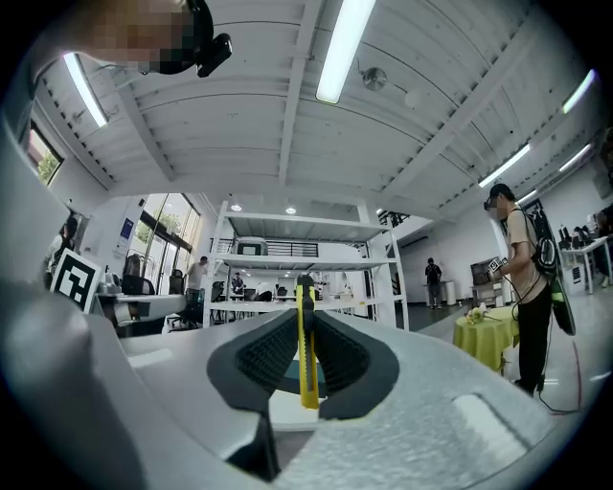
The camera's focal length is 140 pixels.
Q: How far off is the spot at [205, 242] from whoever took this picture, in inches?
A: 222.5 inches
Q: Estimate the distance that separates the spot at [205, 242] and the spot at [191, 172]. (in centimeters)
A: 487.3 centimeters
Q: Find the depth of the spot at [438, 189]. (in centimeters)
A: 223.1 centimeters
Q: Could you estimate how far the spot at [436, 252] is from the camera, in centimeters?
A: 352.4 centimeters
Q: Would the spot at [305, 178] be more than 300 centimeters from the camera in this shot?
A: no
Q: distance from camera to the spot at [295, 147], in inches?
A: 65.6 inches
